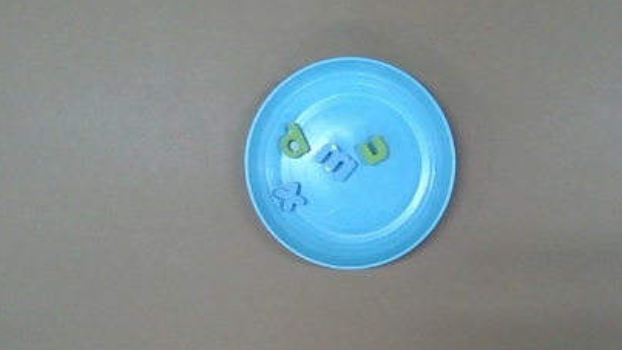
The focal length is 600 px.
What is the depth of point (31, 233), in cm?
61.0
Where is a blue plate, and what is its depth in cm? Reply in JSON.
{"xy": [377, 219], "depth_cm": 59.1}
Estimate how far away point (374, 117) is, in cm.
58.0
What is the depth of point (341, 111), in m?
0.580
